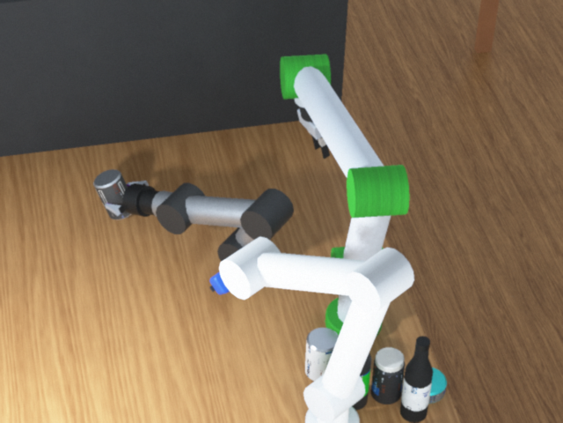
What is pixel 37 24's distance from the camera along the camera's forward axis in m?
3.39

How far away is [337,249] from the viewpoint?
3063mm

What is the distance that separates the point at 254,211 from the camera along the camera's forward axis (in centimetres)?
308.2

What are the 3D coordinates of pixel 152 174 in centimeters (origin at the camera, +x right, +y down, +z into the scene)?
(-34.0, -9.9, 359.7)

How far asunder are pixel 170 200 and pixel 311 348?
51.2cm

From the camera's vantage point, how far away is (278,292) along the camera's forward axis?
328.4 cm

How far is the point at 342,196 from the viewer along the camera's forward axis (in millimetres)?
3549

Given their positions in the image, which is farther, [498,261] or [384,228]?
[498,261]

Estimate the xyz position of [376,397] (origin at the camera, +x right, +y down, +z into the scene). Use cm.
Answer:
(21.2, 41.2, 302.3)

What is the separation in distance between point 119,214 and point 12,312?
35.5 centimetres

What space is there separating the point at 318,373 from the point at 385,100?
246.2 centimetres

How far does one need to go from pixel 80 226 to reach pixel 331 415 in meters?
0.93

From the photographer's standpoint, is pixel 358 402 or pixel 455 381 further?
pixel 455 381

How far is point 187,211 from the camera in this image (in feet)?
10.55

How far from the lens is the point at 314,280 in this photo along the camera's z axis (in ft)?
8.57

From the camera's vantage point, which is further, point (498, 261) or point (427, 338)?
point (498, 261)

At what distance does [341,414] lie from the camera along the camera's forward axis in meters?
2.90
